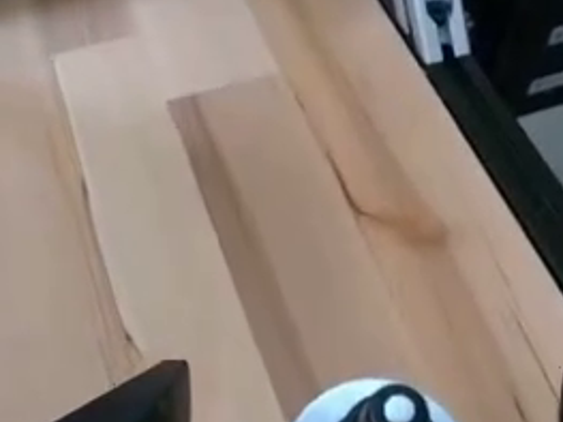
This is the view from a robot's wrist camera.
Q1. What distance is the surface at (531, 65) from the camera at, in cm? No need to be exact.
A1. about 43 cm

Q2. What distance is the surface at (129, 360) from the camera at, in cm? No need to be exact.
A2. about 20 cm

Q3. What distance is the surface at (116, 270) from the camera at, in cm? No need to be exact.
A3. about 22 cm

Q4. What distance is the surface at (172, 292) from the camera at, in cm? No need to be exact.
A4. about 22 cm

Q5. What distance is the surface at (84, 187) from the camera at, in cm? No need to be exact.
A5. about 24 cm

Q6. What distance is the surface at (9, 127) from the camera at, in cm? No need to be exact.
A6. about 26 cm

